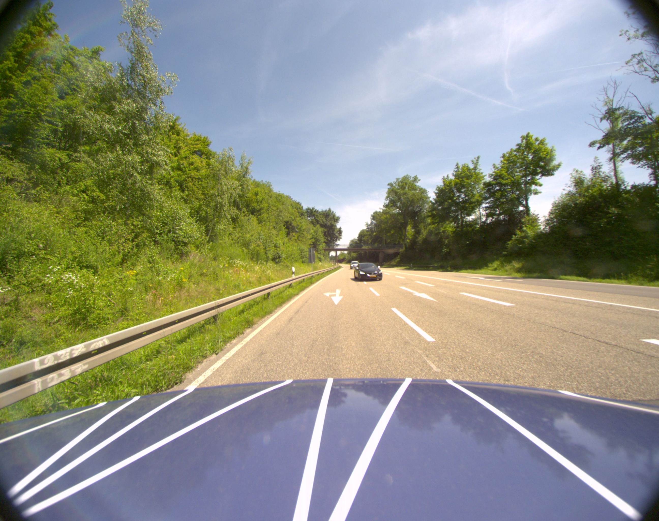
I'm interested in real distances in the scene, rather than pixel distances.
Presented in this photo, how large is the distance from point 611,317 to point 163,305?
41.4ft

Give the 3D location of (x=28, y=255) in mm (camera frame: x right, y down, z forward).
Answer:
(-7898, -208, 6049)

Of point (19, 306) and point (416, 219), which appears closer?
point (19, 306)

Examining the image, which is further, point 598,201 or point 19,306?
point 598,201

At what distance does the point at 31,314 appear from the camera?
514cm

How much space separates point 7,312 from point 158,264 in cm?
626

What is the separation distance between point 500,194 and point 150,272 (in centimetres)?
3182

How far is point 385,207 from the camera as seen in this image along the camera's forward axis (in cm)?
5419

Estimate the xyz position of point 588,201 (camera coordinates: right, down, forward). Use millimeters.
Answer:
(19693, -4705, 17713)

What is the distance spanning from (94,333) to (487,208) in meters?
33.4

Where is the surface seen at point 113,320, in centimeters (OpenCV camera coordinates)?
(-557, 147, 592)

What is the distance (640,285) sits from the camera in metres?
11.7

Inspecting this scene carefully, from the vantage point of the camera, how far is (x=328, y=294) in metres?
11.8

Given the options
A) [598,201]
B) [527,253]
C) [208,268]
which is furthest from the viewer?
[527,253]

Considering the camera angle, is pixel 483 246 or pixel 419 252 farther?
pixel 419 252

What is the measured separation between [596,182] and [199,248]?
30978 mm

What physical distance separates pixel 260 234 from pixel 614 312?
922 inches

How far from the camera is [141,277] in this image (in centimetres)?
851

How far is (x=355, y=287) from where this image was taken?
1485 cm

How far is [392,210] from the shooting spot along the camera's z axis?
50721mm

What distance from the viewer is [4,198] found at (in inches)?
256

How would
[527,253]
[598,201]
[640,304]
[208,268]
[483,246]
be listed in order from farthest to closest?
[483,246] > [527,253] > [598,201] > [208,268] > [640,304]

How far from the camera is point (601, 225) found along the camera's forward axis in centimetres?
1640
